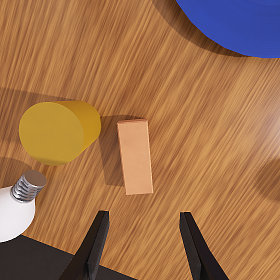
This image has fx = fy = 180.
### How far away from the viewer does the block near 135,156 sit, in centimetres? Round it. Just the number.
19

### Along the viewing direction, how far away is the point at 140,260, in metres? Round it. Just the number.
0.25

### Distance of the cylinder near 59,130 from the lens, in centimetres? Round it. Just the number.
14

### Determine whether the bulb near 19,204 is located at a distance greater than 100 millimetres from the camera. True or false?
True

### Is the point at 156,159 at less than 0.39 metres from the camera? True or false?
True

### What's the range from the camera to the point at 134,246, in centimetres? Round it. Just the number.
24

